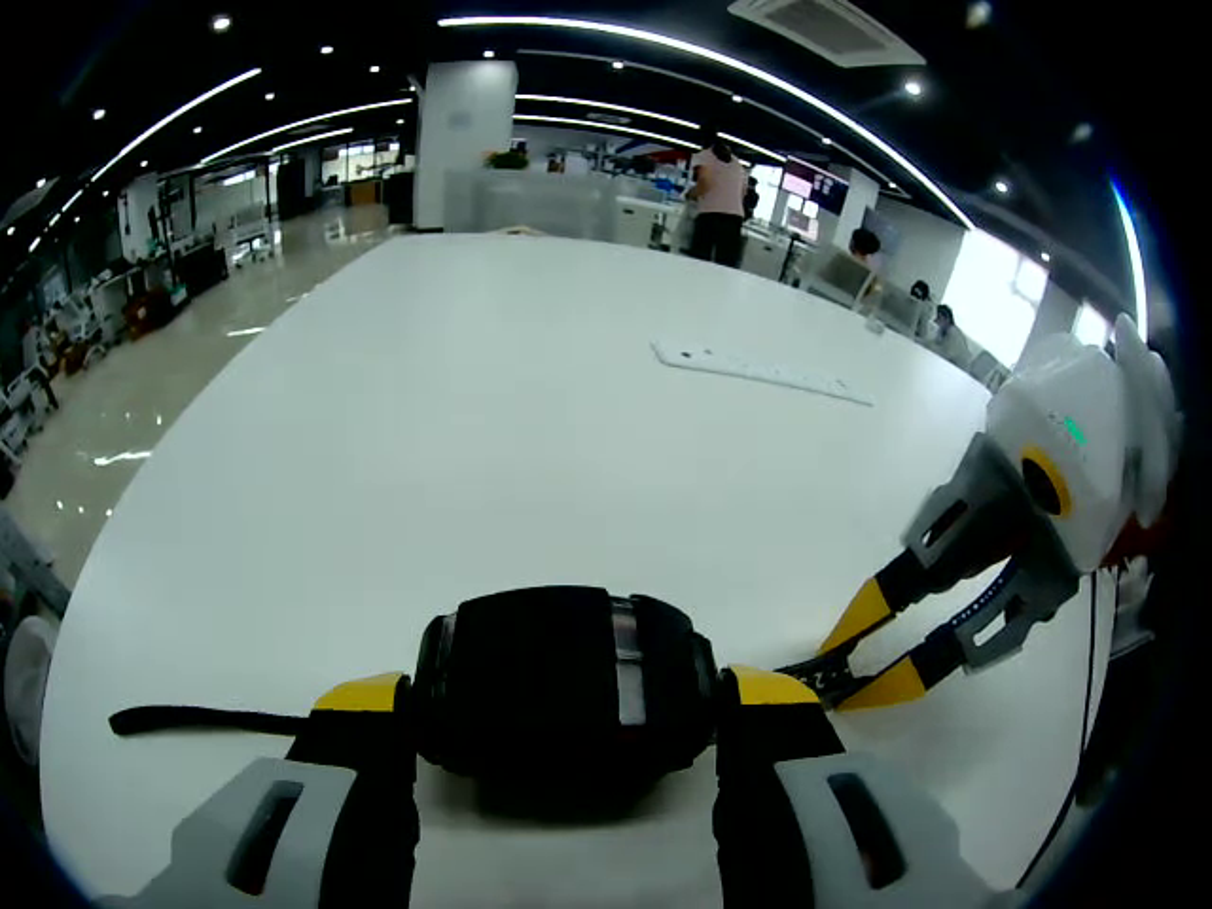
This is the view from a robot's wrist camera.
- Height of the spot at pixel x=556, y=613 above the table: 8.7 cm
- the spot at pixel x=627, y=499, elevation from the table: 0.0 cm
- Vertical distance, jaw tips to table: 4.2 cm
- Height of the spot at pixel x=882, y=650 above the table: 0.0 cm
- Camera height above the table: 16.3 cm
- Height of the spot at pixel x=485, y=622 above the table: 8.2 cm
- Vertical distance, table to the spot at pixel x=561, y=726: 8.4 cm
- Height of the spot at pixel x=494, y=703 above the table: 8.1 cm
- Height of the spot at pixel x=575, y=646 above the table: 8.7 cm
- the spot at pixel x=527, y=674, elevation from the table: 8.4 cm
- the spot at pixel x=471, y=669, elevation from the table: 7.9 cm
